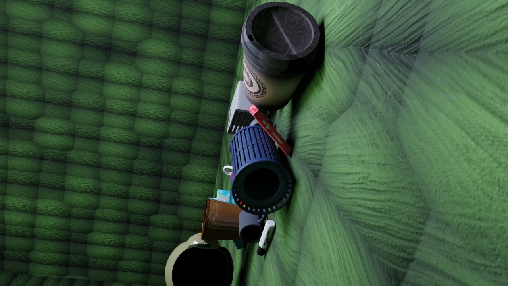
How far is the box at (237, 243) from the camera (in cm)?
136.1
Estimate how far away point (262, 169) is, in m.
0.853
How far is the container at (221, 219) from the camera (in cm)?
117.4
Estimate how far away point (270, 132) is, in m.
0.893
